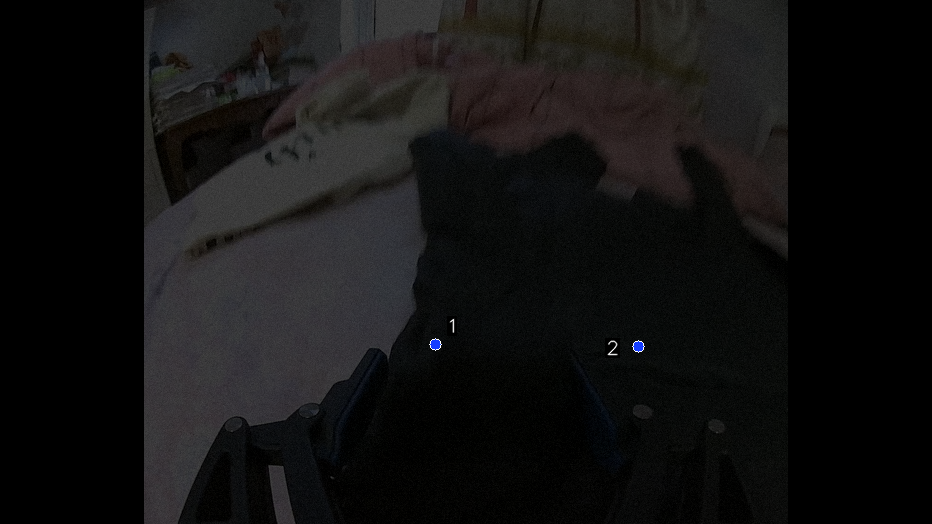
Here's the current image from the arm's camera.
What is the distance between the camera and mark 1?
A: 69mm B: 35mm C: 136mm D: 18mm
C
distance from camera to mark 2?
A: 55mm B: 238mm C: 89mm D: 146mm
D
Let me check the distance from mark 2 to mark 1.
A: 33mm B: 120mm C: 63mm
B
